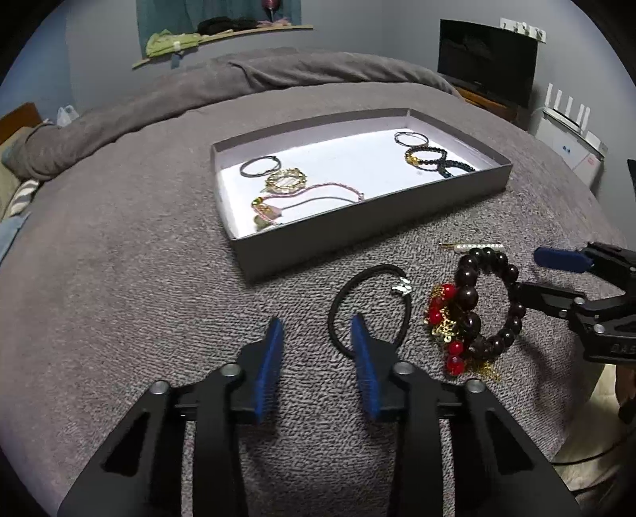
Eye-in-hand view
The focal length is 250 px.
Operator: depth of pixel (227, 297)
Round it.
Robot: approximately 6 inches
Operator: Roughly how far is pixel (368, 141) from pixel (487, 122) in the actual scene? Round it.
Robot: approximately 16 inches
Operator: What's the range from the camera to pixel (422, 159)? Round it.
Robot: approximately 10 inches
